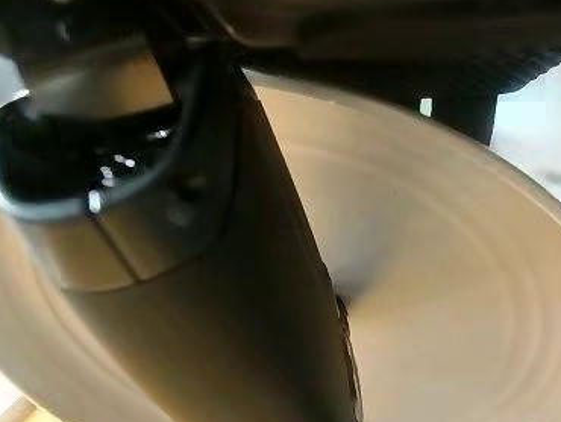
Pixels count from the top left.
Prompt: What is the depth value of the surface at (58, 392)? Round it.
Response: 7 in

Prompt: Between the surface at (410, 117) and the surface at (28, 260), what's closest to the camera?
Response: the surface at (410, 117)

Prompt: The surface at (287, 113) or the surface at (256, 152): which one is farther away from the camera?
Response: the surface at (287, 113)

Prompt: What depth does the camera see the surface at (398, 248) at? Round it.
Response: 5 in

